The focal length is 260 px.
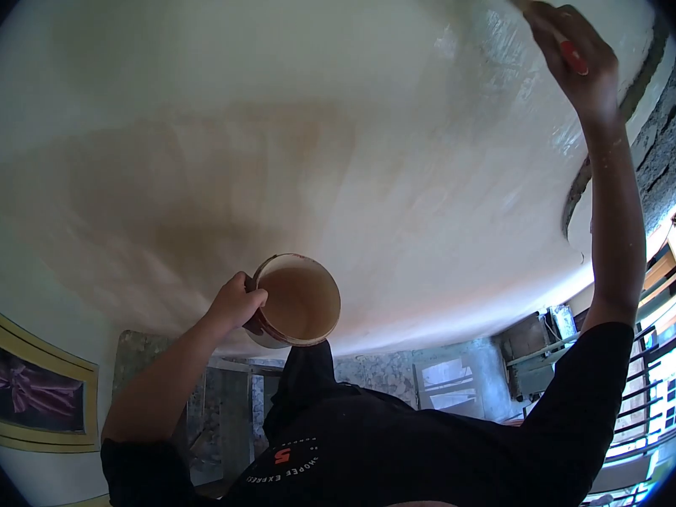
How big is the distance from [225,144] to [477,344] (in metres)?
2.513

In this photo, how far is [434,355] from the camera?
1999 millimetres

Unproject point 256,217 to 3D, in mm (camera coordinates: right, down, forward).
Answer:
(-159, -69, 486)

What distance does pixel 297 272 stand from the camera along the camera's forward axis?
2.014 ft

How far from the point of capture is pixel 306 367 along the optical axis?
0.682 m

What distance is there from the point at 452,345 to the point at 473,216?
6.331 ft

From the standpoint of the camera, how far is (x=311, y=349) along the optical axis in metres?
0.762

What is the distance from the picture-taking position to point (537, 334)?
172.3 centimetres

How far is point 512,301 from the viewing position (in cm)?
125.0

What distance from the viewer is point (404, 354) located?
1.970 meters

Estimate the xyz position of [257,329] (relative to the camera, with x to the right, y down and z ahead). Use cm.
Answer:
(-13.1, 12.6, 39.9)

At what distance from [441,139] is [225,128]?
326 millimetres

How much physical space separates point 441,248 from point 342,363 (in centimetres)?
142.9

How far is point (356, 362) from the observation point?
1836 mm

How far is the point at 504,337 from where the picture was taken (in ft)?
7.259

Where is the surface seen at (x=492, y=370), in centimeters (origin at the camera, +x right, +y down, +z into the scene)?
(144.9, 109.9, 193.6)
